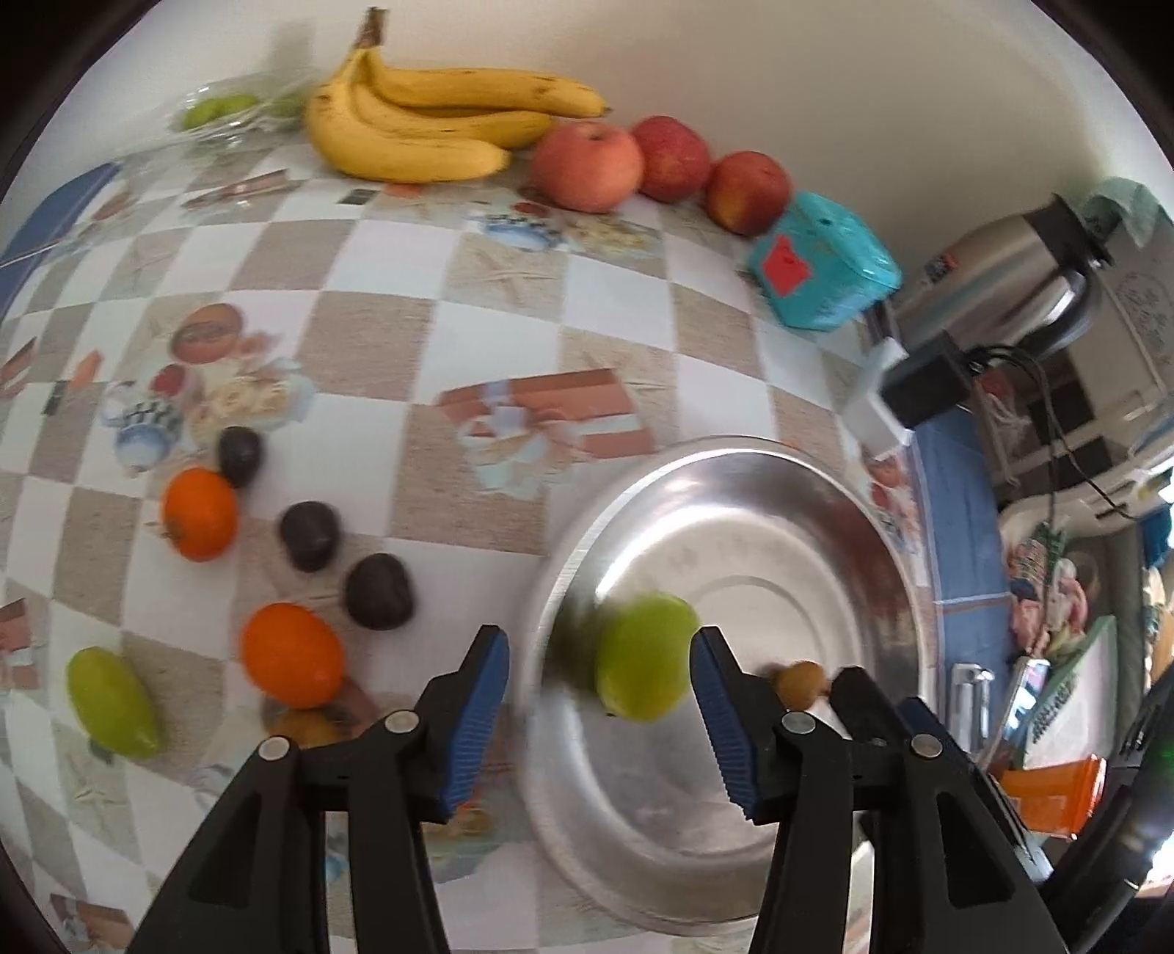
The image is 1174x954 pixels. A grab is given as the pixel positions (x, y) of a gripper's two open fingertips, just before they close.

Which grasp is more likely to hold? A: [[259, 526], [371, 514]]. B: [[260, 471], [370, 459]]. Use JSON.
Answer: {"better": "A", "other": "misses"}

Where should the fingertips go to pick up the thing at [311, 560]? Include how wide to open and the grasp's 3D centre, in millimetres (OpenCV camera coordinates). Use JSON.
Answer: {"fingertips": [[281, 586], [351, 492]], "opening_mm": 49, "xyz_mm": [-111, 9, 155]}

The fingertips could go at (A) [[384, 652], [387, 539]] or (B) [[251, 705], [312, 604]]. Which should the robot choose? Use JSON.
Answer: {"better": "A", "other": "misses"}

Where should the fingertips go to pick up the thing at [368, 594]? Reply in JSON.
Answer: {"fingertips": [[345, 649], [417, 542]]}

